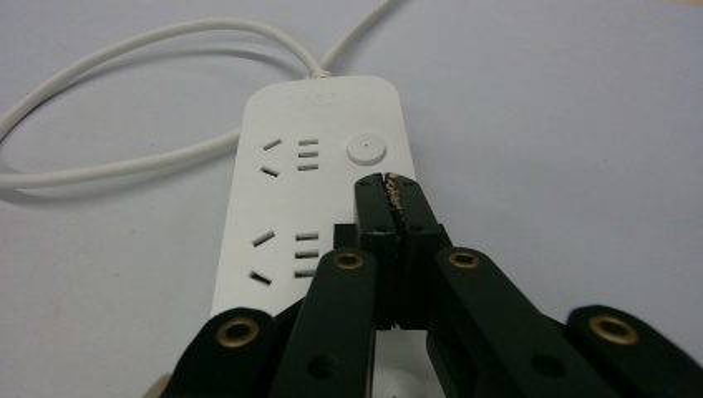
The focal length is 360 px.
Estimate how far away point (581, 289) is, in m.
0.13
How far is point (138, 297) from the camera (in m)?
0.13
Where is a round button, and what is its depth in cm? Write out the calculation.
Location: (365, 146)
Edge pixels: (347, 149), (385, 149)
Apparent size = 385 - 347 = 38 px
Actual size ≈ 1.3 cm
Distance = focal length * actual size / apparent size = 360 * 1.3 / 38 = 12.3 cm
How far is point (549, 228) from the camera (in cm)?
14.2
